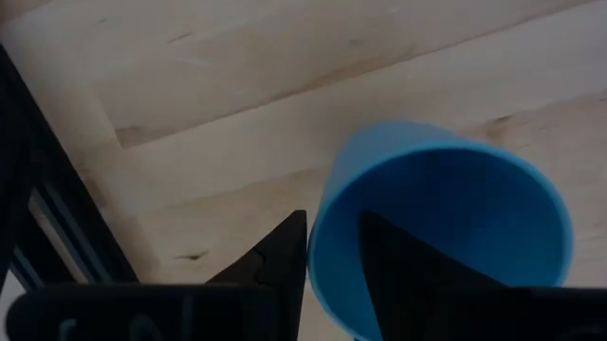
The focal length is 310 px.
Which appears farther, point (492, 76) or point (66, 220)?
point (66, 220)

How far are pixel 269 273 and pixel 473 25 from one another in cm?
17.7

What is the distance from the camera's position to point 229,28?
0.585 feet

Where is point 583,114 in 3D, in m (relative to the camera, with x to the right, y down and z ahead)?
(0.164, -0.035, 0.180)

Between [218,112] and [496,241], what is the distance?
0.548 feet

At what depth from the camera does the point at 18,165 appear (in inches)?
7.47

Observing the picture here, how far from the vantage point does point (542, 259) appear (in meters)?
0.101

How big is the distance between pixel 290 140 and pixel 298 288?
0.410 feet

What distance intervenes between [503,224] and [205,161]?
17.6cm

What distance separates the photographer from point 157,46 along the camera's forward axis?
0.608ft

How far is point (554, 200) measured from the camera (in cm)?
9.5

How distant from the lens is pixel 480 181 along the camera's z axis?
0.447 ft

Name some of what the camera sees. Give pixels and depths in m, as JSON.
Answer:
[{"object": "light blue cup", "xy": [446, 223], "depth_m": 0.152}]

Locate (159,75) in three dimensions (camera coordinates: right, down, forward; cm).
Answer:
(-9.2, -6.2, 19.2)

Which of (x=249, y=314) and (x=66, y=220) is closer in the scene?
(x=249, y=314)

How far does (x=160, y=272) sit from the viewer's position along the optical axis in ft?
0.836

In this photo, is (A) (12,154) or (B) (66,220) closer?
(A) (12,154)

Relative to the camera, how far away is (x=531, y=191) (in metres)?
0.105
